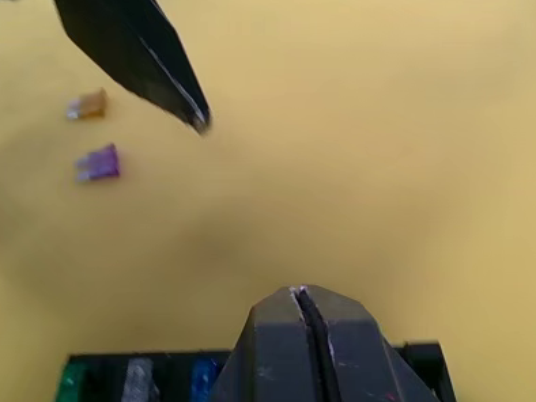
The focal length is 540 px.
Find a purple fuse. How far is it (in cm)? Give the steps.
Position in the image: (98, 165)
Edges: (77, 166), (117, 159)
Apparent span = sqrt((117 - 77)**2 + (166 - 159)**2) = 41 px
Physical span ~ 1.7 cm
Distance = focal length * physical span / apparent span = 540 * 1.7 / 41 = 22.4 cm
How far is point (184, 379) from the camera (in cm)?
12.7
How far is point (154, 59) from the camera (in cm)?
11.9
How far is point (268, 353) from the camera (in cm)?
6.8
